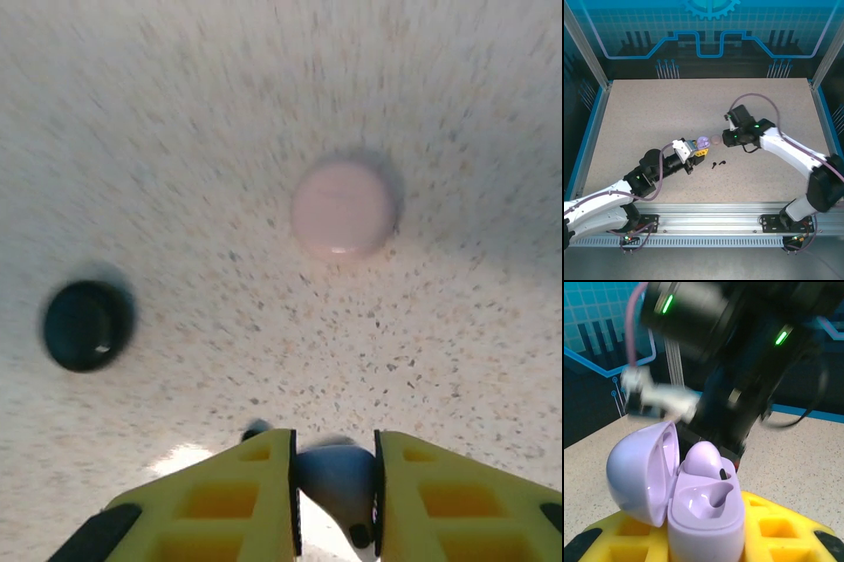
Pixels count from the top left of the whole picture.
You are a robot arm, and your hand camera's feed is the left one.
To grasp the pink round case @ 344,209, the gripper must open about 4.9cm.
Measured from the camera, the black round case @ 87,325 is 23.1cm away.
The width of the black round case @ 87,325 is 4.6cm.
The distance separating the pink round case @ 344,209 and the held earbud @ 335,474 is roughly 14.3cm.
